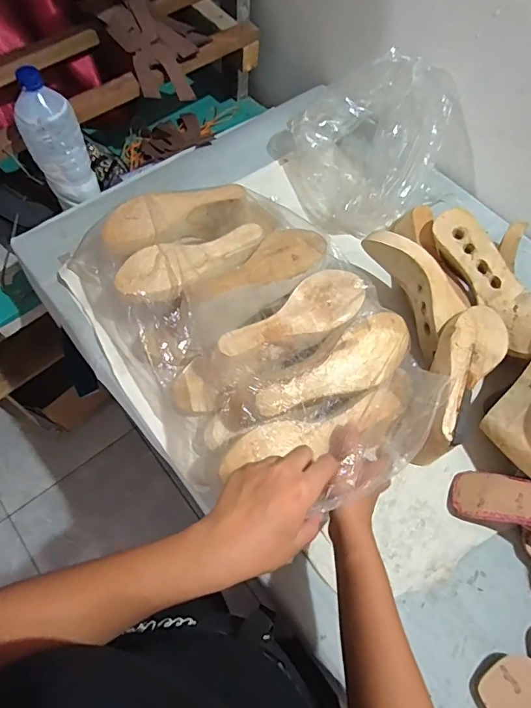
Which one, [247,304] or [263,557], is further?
[247,304]

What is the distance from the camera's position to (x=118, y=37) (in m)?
0.839

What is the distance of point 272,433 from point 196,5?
3.187 feet

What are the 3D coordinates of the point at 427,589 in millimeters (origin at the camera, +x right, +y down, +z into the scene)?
(187, 272, 521)

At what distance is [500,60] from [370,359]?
526 mm

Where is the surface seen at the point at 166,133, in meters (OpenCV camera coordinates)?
(-0.223, -0.496, 1.016)

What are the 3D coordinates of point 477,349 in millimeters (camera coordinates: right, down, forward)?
(264, -5, 561)

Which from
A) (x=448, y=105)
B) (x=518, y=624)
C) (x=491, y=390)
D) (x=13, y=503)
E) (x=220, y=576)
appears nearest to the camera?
(x=220, y=576)

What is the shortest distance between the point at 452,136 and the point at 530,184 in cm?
15.3

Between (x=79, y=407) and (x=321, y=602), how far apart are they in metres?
0.980

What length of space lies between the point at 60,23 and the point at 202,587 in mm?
1016

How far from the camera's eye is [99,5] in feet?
2.764

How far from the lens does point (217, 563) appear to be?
314mm

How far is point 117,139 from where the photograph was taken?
1052mm

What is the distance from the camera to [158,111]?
105.1 cm

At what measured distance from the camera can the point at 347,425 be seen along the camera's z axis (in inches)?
19.25

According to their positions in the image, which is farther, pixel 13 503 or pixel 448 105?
pixel 13 503

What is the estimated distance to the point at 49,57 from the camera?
33.43 inches

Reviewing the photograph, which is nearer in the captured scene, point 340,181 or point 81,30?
point 340,181

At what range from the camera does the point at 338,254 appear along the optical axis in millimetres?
620

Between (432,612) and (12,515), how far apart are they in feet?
3.831

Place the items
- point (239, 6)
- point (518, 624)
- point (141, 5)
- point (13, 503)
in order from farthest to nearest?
point (13, 503) > point (239, 6) > point (141, 5) > point (518, 624)

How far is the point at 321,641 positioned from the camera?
49.3 cm
